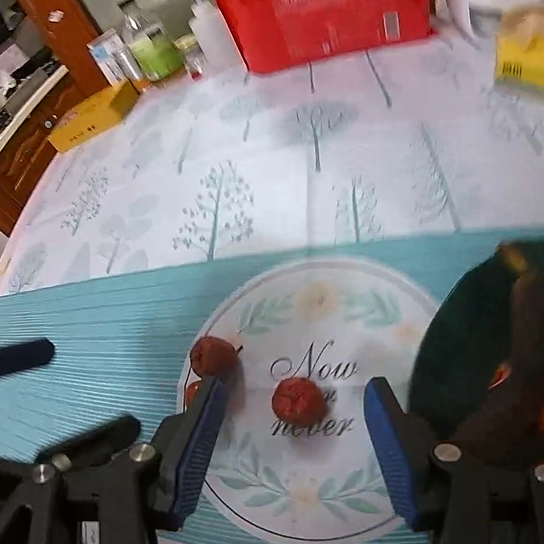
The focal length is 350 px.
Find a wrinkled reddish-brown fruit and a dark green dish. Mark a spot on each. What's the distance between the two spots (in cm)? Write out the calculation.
Wrinkled reddish-brown fruit: pixel (299, 404), depth ≈ 19.1 cm
Dark green dish: pixel (449, 360), depth ≈ 18.2 cm
Difference across the image ≈ 8.9 cm
Depth difference = 19.1 - 18.2 = 0.9 cm
Distance = √(difference across the image² + depth difference²) = √(8.9² + 0.9²) = 8.9 cm
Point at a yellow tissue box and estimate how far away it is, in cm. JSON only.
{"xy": [541, 63], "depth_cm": 24.2}
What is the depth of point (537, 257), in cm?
18.8
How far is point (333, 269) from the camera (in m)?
0.26
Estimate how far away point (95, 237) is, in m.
0.36
